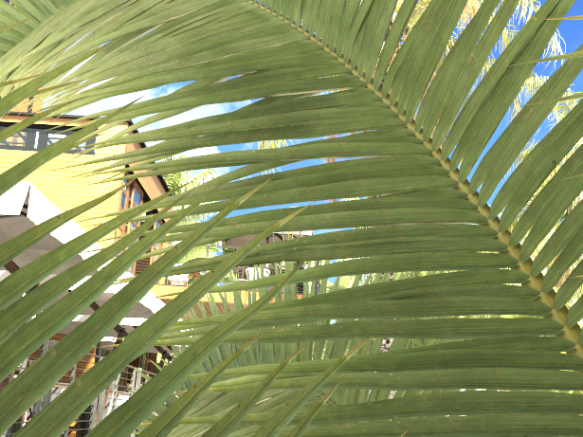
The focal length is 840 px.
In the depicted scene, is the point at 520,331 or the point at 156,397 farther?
the point at 520,331

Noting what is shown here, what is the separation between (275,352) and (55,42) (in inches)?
28.4

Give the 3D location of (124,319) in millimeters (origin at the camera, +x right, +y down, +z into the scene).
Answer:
(-2337, 1420, 11724)

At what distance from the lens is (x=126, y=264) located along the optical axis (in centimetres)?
47

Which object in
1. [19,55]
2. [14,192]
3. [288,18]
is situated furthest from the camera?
[14,192]

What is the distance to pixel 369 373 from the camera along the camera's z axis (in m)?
0.60

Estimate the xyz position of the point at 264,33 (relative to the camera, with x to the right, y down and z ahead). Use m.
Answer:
(-0.03, -0.23, 1.05)

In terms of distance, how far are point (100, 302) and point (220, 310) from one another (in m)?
9.80

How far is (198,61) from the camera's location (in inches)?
40.5

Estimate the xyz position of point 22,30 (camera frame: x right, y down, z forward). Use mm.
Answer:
(-606, -422, 1888)

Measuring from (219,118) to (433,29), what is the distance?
24 centimetres

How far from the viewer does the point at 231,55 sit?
993 millimetres

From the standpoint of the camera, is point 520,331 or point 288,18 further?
point 288,18

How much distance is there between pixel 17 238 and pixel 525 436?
37 cm

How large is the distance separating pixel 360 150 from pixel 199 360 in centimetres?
42

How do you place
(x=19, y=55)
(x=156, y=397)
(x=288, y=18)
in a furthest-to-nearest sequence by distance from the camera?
(x=19, y=55)
(x=288, y=18)
(x=156, y=397)

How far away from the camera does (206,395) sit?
1.81 m

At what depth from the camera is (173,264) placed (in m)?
0.47

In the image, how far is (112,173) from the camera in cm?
1949

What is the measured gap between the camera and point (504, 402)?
613 mm

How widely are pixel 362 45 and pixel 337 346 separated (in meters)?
0.67

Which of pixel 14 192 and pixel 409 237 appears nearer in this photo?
pixel 409 237

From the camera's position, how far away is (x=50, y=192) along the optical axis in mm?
19378
